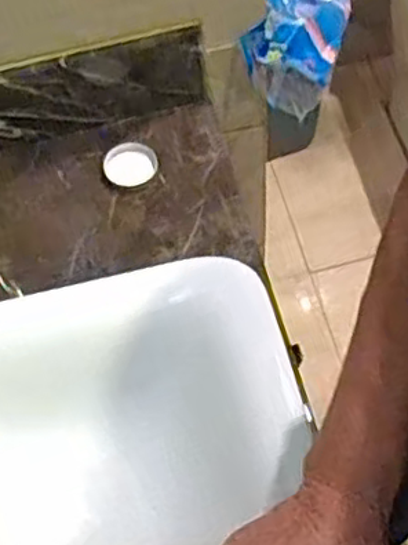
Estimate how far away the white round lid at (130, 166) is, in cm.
87.9
